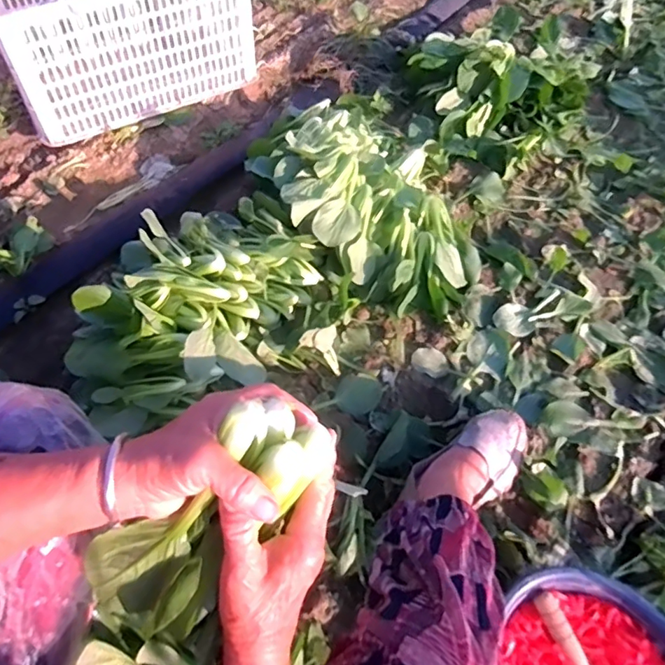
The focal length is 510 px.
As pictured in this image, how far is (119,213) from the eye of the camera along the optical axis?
1.086 m

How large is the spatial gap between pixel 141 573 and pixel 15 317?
711 mm

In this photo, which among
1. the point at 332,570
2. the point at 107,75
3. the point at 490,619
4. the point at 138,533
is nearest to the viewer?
the point at 138,533

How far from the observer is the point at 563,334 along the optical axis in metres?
0.995

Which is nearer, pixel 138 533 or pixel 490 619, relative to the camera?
pixel 138 533

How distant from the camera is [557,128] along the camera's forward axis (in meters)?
1.283

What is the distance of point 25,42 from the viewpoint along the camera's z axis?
3.104 feet

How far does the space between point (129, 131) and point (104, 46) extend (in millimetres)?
206

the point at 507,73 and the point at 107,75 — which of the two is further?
the point at 507,73

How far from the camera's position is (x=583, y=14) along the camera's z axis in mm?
1668

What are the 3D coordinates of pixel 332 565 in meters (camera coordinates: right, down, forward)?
(-0.005, 0.315, 0.744)

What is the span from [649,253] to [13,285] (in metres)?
1.292

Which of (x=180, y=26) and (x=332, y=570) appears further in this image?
(x=180, y=26)

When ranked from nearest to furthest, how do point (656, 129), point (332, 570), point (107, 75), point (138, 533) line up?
point (138, 533) → point (332, 570) → point (107, 75) → point (656, 129)

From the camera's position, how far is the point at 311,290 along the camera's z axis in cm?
99.8

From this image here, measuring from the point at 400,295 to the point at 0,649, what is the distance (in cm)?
76.7

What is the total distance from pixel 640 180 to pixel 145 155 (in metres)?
1.183

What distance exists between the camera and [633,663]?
2.242ft

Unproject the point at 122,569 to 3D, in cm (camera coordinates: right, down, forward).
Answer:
(-15.6, 17.3, 38.4)

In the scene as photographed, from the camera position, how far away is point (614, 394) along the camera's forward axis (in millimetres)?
938

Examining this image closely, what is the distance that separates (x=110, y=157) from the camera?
1.152m

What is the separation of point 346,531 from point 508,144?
94.9 cm

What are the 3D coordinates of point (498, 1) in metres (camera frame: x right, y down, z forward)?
(0.555, -1.121, 1.671)
